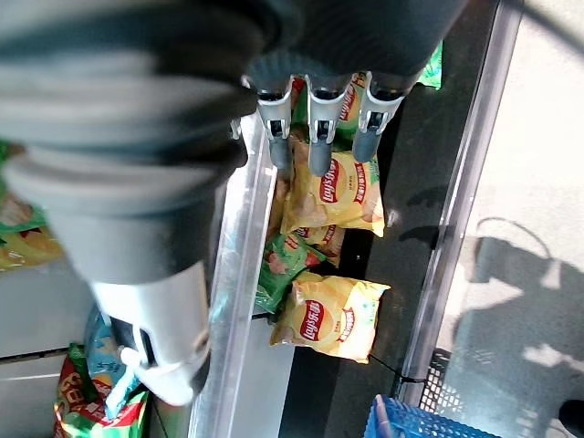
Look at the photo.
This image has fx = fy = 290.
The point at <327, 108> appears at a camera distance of 15 cm.
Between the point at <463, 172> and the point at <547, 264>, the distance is 31 cm.
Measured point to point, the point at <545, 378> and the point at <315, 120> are 79 cm apart.
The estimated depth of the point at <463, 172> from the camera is 51 cm.
